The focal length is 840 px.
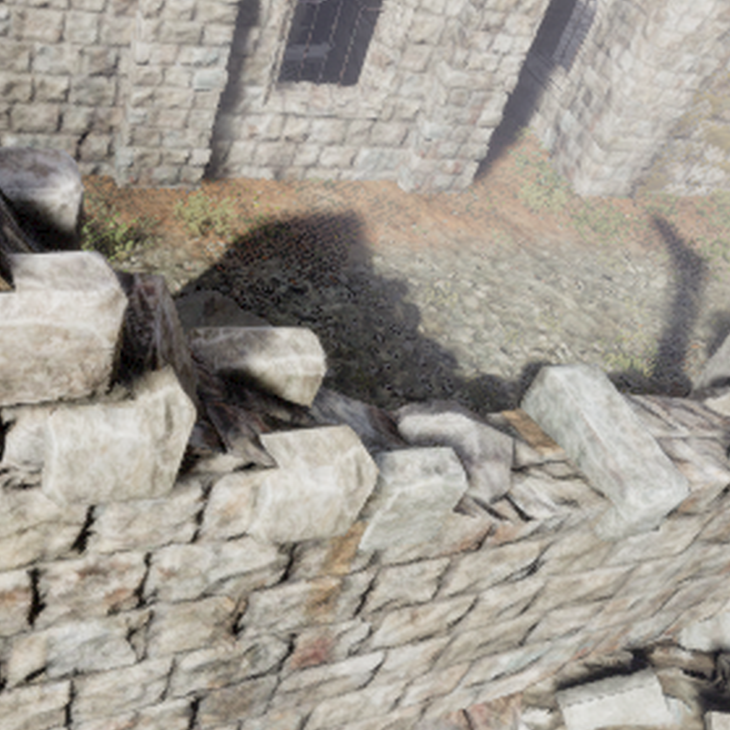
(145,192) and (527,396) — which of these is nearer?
(527,396)

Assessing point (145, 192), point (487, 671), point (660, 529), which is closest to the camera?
point (660, 529)

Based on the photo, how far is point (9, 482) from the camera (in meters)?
2.52

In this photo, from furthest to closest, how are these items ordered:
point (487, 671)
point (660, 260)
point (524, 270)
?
point (660, 260)
point (524, 270)
point (487, 671)

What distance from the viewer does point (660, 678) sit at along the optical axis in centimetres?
592

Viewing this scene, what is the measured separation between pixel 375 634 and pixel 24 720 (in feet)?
5.41

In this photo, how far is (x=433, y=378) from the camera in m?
10.9

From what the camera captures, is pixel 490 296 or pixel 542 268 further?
pixel 542 268

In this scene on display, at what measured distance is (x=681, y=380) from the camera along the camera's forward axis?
40.3 feet

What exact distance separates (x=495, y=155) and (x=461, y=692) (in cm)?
1279

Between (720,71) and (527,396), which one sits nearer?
(527,396)

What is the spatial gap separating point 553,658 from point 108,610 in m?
3.31

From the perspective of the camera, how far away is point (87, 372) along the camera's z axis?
88.0 inches

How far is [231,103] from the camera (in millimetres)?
12128

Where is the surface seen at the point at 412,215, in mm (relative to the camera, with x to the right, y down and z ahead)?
(738, -2555, 13833)

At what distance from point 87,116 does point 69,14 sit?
1.58 m

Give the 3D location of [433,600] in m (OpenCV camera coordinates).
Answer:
(0.30, 1.10, 4.34)

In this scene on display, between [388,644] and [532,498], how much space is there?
1082 mm

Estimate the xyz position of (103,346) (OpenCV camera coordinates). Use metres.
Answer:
(-0.70, -0.06, 2.19)

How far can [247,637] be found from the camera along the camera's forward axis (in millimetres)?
3876

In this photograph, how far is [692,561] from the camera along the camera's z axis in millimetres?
5209

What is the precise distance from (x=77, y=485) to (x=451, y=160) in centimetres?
1256

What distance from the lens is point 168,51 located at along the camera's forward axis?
1074 cm
